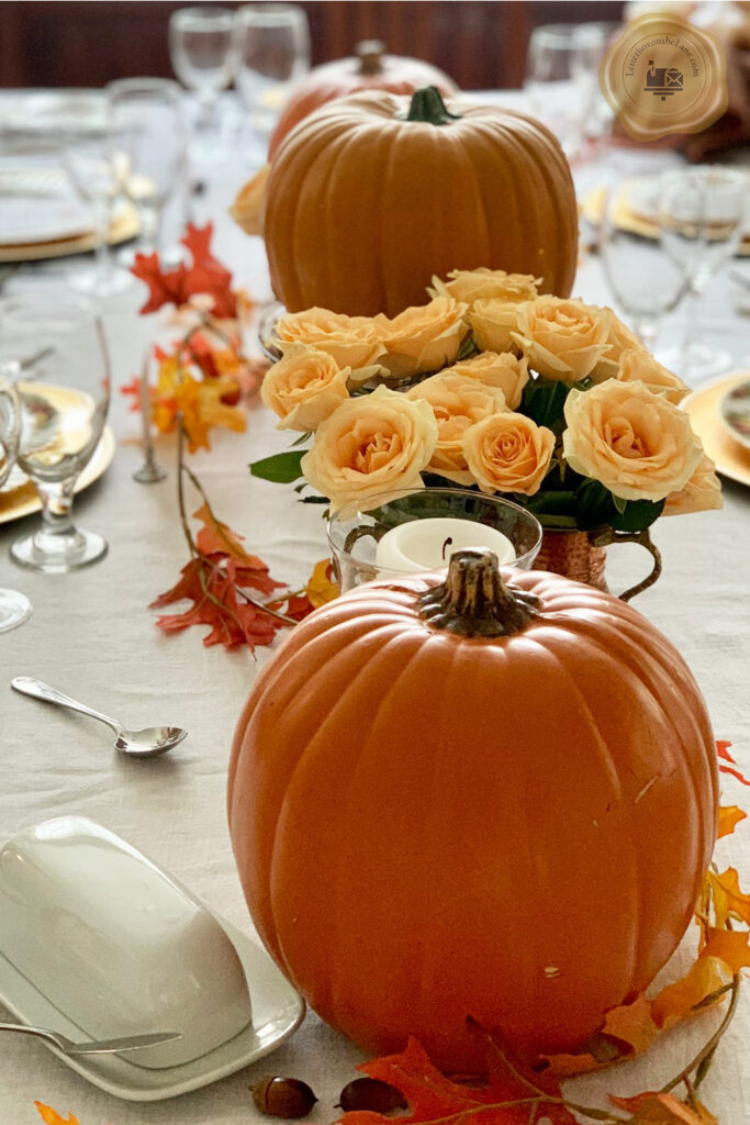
[request] For a two-finger grasp, how wide is the large orange pumpkin @ (x=471, y=808)?
[reply] about 26 cm
[request] The stemmed water goblet @ (x=149, y=147): how wide?
[reply] about 8 cm
[request] Need the farther of the large orange pumpkin @ (x=471, y=808) and the bouquet of peach roses @ (x=487, y=408) from the camera.
[reply] the bouquet of peach roses
[request] Where along the depth axis is the stemmed water goblet @ (x=149, y=147), counting from the camera?
[reply] about 227 cm
